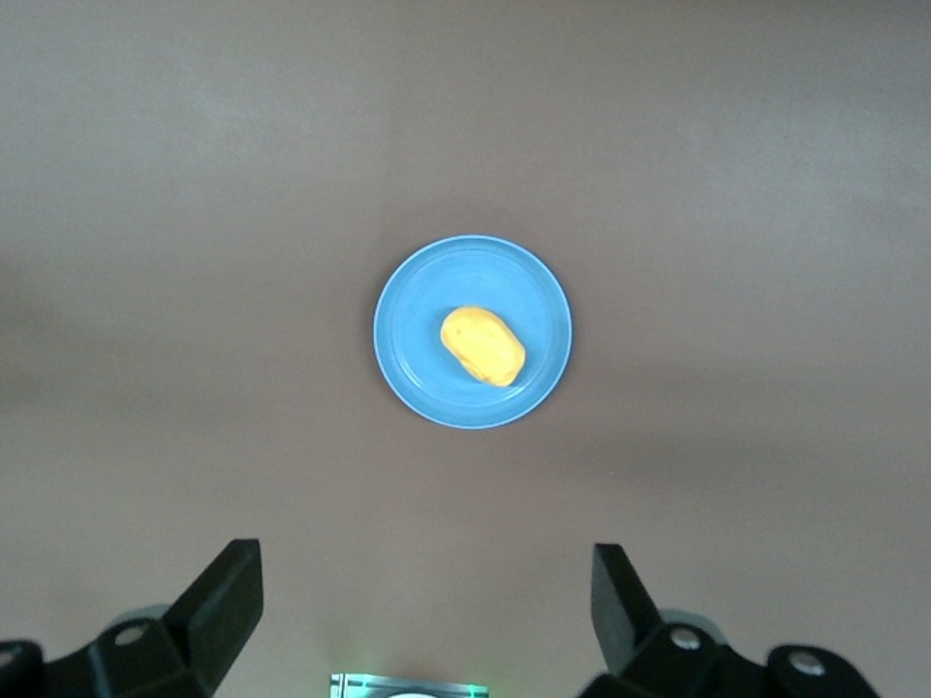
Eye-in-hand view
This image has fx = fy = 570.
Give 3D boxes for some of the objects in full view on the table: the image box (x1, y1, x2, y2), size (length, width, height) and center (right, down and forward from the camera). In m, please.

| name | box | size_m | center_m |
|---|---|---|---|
| blue plate | [374, 234, 572, 429] | [0.193, 0.193, 0.019] | [0.008, -0.015, 0.576] |

